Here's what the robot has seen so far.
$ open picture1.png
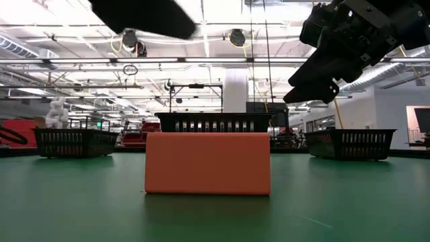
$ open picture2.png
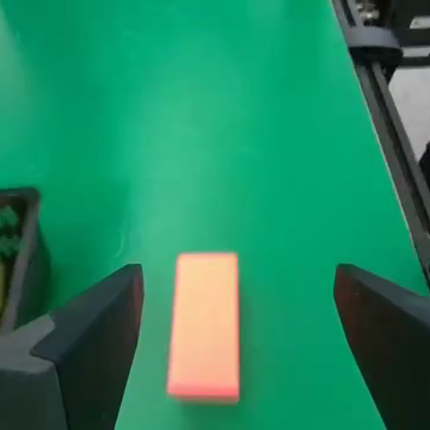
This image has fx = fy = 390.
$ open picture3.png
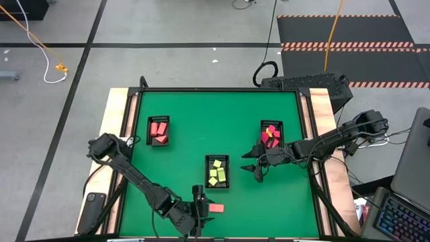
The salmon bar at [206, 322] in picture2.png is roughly 30 mm across.
